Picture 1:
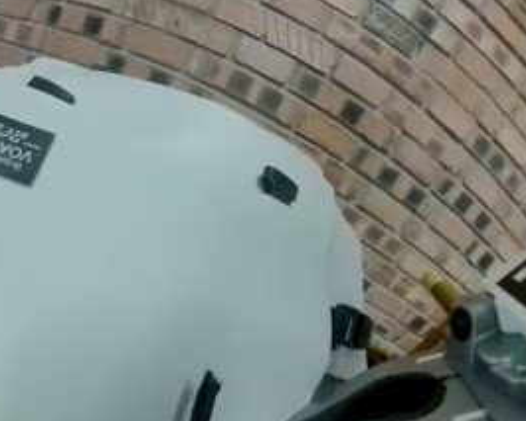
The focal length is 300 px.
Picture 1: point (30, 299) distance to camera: 7.7 cm.
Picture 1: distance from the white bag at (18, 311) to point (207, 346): 7.5 cm.
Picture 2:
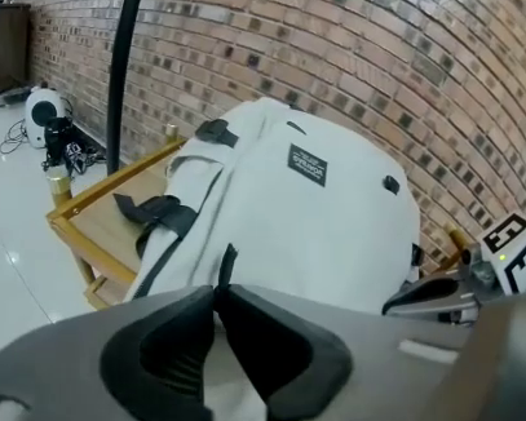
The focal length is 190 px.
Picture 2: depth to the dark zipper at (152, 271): 11.9 cm.
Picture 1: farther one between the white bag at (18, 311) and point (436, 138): Point (436, 138).
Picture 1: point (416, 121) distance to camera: 61.7 cm.
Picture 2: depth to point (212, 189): 17.0 cm.
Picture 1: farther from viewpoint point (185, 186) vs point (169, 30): Point (169, 30).
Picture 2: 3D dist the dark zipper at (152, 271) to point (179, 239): 3.1 cm.
